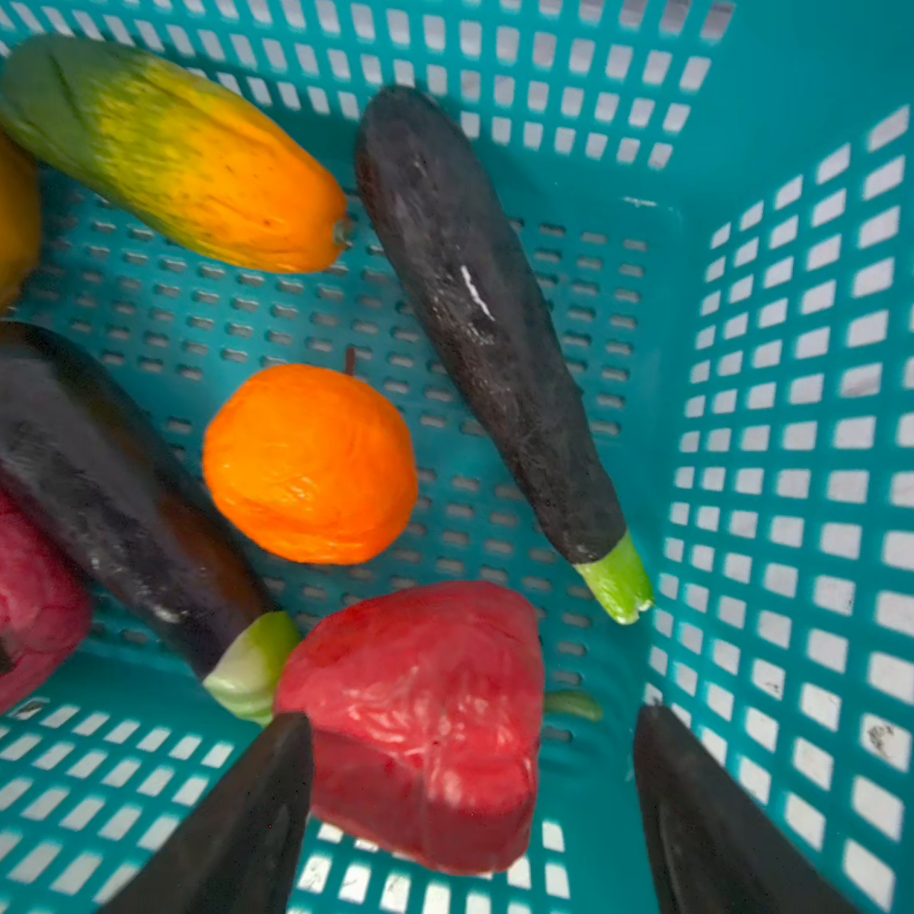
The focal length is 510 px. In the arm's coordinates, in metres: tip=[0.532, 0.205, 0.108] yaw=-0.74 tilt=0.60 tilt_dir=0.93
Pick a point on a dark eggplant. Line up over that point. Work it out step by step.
Dark eggplant: pixel (57, 433)
Going straight down, the gripper lands at: (470, 680)
Offset right in the picture ≈ -0.119 m
Offset up in the picture ≈ 0.059 m
Picture right, in the arm's axes = (cos(yaw), sin(yaw)) = (cos(-0.74), sin(-0.74)) = (0.738, -0.674)
Picture up, in the arm's axes = (-sin(yaw), cos(yaw)) = (0.674, 0.738)
Move = offset right · picture right + offset up · picture up = -0.119 · (0.738, -0.674) + 0.059 · (0.674, 0.738) = (-0.048, 0.124) m
New position = tip + move = (0.532, 0.205) + (-0.048, 0.124) = (0.484, 0.329) m
Length of the move = √((-0.048)² + 0.124²) = 0.133 m
Lined up before the move (within 0.02 m)? 0.133 ≥ 0.02, so no
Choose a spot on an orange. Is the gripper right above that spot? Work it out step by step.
Orange: pixel (305, 449)
Going straight down, the gripper lands at: (470, 680)
Offset right in the picture ≈ -0.041 m
Offset up in the picture ≈ 0.053 m
Picture right, in the arm's axes = (cos(yaw), sin(yaw)) = (cos(-0.74), sin(-0.74)) = (0.738, -0.674)
Picture up, in the arm's axes = (-sin(yaw), cos(yaw)) = (0.674, 0.738)
Move = offset right · picture right + offset up · picture up = -0.041 · (0.738, -0.674) + 0.053 · (0.674, 0.738) = (0.005, 0.067) m
New position = tip + move = (0.532, 0.205) + (0.005, 0.067) = (0.537, 0.272) m
Length of the move = √(0.005² + 0.067²) = 0.067 m
Lined up (within 0.02 m)? 0.067 ≥ 0.02, so no
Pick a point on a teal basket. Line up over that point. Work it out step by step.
Teal basket: pixel (838, 207)
Going straight down, the gripper lands at: (470, 680)
Offset right in the picture ≈ 0.088 m
Offset up in the picture ≈ 0.104 m
Picture right, in the arm's axes = (cos(yaw), sin(yaw)) = (cos(-0.74), sin(-0.74)) = (0.738, -0.674)
Picture up, in the arm's axes = (-sin(yaw), cos(yaw)) = (0.674, 0.738)
Move = offset right · picture right + offset up · picture up = 0.088 · (0.738, -0.674) + 0.104 · (0.674, 0.738) = (0.135, 0.017) m
New position = tip + move = (0.532, 0.205) + (0.135, 0.017) = (0.667, 0.222) m
Length of the move = √(0.135² + 0.017²) = 0.136 m
Lined up before the move (within 0.02 m)? 0.136 ≥ 0.02, so no
